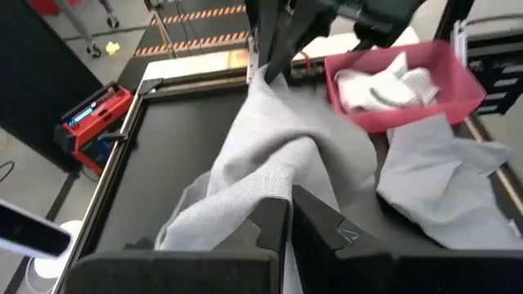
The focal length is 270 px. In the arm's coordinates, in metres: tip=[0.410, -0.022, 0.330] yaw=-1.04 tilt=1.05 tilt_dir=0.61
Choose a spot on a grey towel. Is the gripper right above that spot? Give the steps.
Grey towel: at (274, 189)
Going straight down, the gripper lands: below the image
Gap right in the image: about -0.003 m
Gap up in the image: about -0.004 m
Image right, in the arm's axes = (cos(yaw), sin(yaw)) = (cos(-1.04), sin(-1.04)) = (0.506, -0.862)
Image up, in the arm's axes = (-sin(yaw), cos(yaw)) = (0.862, 0.506)
Move = gap right * image right + gap up * image up = -0.003 * (0.506, -0.862) + (-0.004) * (0.862, 0.506) = (-0.005, 0.001) m
Goal = tip + move = (0.410, -0.022) + (-0.005, 0.001) = (0.405, -0.021) m
Distance to move = sqrt((-0.005)^2 + 0.001^2) = 0.005 m
Lined up (within 0.02 m)? 0.005 < 0.02, so yes
